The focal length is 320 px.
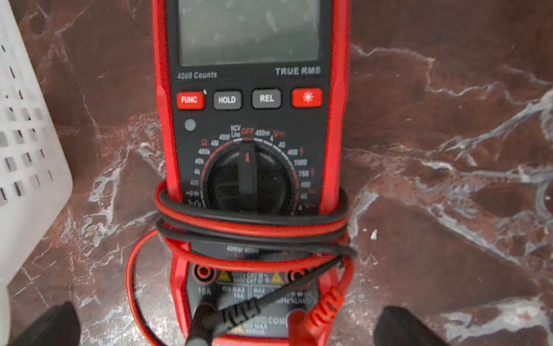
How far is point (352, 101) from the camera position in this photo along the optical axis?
178 millimetres

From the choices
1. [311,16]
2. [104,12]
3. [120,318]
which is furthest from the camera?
[120,318]

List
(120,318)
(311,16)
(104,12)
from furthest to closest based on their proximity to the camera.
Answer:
(120,318), (104,12), (311,16)

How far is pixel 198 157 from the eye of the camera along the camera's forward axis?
132mm

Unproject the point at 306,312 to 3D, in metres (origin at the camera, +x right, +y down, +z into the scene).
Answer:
(0.011, 0.053, 0.143)

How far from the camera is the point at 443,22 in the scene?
170 millimetres

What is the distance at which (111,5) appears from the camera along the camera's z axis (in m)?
0.162

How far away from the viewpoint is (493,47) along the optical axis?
0.173 metres

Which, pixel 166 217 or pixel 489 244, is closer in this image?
pixel 166 217

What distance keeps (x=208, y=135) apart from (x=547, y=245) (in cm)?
18.8

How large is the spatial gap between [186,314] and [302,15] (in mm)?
130

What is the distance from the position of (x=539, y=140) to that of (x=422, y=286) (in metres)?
0.092

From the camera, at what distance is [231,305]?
0.466 feet

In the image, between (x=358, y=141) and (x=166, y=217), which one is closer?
(x=166, y=217)

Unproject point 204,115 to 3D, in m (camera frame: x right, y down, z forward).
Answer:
(-0.031, -0.022, 0.129)

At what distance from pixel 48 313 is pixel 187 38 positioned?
10.0cm

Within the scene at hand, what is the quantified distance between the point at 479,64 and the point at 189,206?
6.22 inches

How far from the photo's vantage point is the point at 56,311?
8.4 centimetres

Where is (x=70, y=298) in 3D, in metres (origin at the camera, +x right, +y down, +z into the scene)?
(-0.142, 0.080, 0.206)

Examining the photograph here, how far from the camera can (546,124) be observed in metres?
0.183

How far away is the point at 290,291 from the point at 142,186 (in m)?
0.108

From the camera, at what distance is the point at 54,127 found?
179 mm

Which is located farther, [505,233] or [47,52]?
[505,233]
